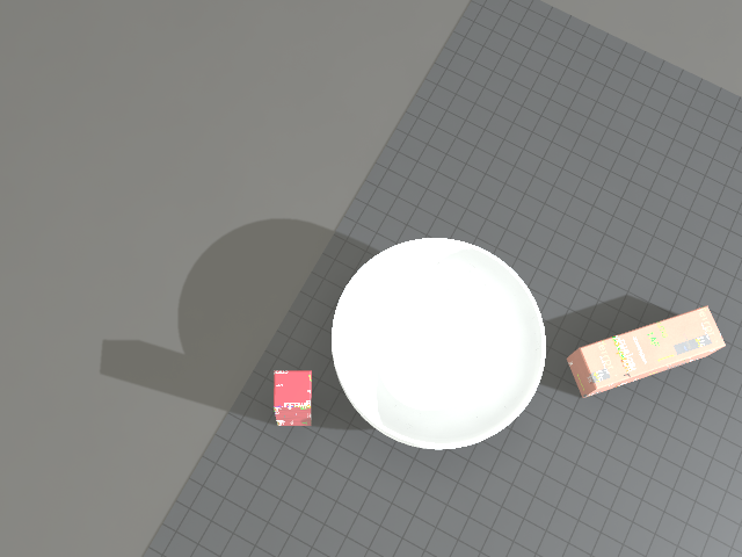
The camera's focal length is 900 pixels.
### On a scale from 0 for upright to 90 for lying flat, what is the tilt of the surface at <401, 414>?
48 degrees

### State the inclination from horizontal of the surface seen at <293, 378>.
0 degrees

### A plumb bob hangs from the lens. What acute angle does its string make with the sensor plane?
71 degrees

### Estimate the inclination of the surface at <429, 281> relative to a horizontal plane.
51 degrees

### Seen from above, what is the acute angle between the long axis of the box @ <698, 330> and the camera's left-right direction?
19 degrees

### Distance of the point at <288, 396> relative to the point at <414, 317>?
12.0 cm

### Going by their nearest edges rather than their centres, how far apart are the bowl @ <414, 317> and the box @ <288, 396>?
1.5 cm

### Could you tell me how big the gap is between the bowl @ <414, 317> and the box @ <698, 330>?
3.2 cm

